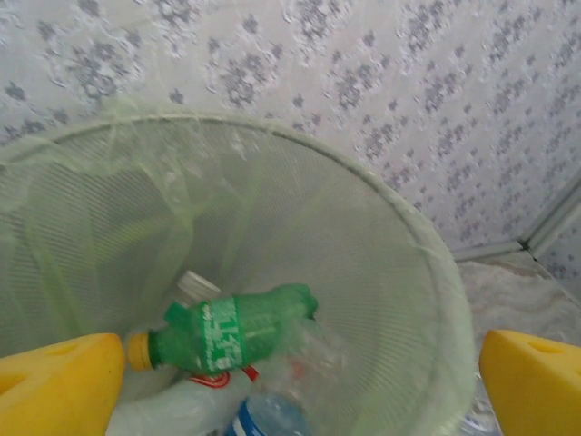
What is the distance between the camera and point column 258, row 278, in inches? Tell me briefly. Looks like 14.7 inches.
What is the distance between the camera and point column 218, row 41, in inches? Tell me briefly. Looks like 11.4 inches.
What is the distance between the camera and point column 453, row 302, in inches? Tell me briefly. Looks like 6.8 inches.
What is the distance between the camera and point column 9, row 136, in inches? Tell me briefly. Looks like 11.1 inches.
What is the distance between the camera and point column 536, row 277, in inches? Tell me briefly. Looks like 25.9 inches.
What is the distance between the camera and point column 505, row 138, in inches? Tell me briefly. Looks like 20.2 inches.
